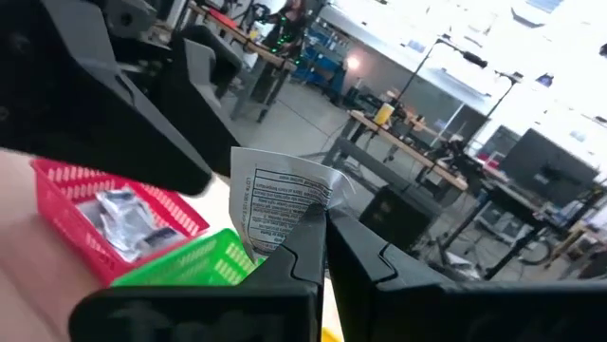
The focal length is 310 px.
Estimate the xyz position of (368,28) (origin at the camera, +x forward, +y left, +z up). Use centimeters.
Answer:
(448.3, -95.9, 203.9)

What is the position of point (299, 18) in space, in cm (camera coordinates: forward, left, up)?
(342.1, 3.9, 166.1)

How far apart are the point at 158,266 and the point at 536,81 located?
4412mm

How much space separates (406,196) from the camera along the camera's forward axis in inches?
104.45

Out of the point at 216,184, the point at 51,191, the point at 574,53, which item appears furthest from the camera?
the point at 574,53

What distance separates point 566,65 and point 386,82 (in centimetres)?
204.6

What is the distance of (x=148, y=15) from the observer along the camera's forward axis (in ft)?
0.491

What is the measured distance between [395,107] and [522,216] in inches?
62.21

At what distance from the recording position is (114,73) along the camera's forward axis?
0.108 metres

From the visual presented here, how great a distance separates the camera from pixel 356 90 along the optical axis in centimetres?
479.4

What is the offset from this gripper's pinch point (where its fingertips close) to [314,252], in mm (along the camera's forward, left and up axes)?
(-39, 8, -1)

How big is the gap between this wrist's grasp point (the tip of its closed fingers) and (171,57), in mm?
123

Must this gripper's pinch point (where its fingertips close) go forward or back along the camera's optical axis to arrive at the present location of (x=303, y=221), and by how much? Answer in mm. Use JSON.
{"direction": "back", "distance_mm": 19}

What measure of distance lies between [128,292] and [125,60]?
151 millimetres

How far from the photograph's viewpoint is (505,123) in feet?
12.229

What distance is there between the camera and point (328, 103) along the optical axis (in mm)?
5003

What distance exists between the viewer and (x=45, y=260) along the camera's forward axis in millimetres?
275

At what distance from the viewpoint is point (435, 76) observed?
4017mm

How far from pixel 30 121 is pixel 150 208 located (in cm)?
29.2

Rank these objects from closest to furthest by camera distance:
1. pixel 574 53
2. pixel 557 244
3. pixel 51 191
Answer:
1. pixel 51 191
2. pixel 557 244
3. pixel 574 53

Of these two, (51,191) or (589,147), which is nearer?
(51,191)

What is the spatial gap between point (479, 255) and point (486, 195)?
85.4cm

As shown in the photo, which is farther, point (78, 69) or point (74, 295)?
point (74, 295)

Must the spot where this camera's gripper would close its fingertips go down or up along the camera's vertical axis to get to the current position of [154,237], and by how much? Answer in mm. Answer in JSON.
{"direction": "down", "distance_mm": 58}

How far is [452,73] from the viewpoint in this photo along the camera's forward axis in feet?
12.870

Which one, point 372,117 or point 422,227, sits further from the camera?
point 372,117

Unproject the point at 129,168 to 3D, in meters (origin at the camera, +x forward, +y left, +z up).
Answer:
(0.109, 0.062, 0.000)
